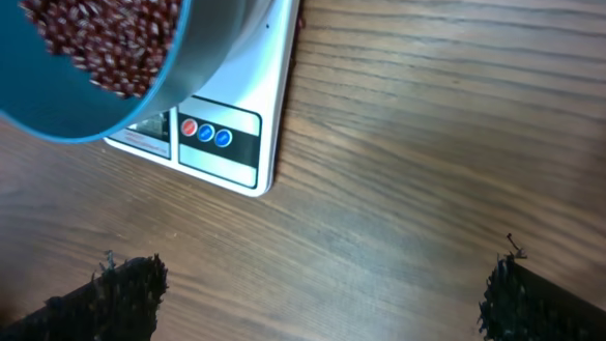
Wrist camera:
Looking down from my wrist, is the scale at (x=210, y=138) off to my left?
yep
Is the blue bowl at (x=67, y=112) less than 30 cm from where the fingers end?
yep
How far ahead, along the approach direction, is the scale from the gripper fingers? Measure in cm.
14.2
